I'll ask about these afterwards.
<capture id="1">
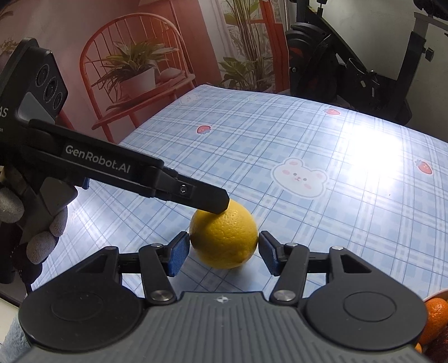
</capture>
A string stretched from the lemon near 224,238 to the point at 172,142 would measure 25.0 centimetres.
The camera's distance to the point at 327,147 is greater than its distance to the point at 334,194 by 4.9 centimetres.
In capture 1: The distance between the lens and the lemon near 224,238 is 12.5 centimetres.
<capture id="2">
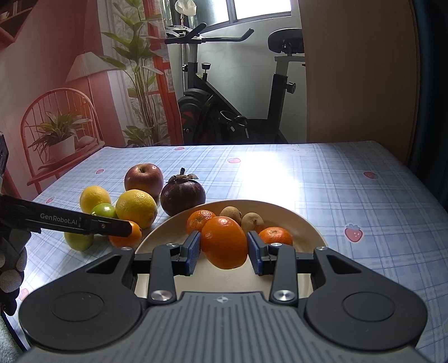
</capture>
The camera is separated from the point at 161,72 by 104.6 centimetres.
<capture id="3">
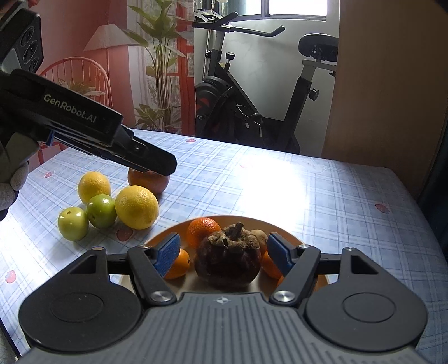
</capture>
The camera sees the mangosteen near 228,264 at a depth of 16.2 centimetres.
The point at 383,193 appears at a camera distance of 32.2 centimetres.
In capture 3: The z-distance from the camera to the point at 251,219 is 23.9 centimetres.
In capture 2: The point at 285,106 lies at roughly 115.9 centimetres from the camera.
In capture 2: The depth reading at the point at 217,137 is 123.9 centimetres.
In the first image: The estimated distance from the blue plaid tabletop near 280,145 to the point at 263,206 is 10.0 centimetres.
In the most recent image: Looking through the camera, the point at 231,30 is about 97.9 centimetres away.
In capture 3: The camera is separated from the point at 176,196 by 31.7 centimetres.
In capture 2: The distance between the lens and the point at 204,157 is 45.5 centimetres.
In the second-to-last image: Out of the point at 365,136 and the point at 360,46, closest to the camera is the point at 360,46.
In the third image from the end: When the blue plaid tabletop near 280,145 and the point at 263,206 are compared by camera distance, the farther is the blue plaid tabletop near 280,145.
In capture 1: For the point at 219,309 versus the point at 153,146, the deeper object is the point at 153,146.
